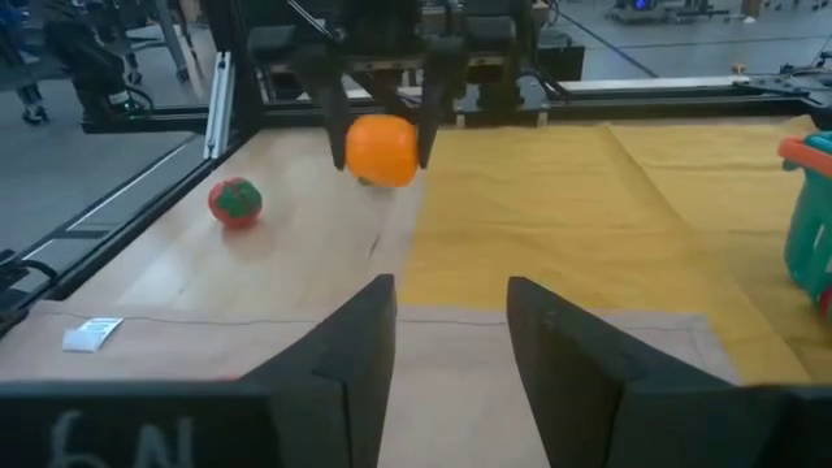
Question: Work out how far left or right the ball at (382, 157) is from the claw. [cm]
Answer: Roughly 3.2 cm left for the ball at (382, 157).

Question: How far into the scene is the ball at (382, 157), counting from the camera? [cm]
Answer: Roughly 27.9 cm from the viewpoint.

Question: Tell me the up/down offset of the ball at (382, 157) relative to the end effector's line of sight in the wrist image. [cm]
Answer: Move 0.3 cm up.

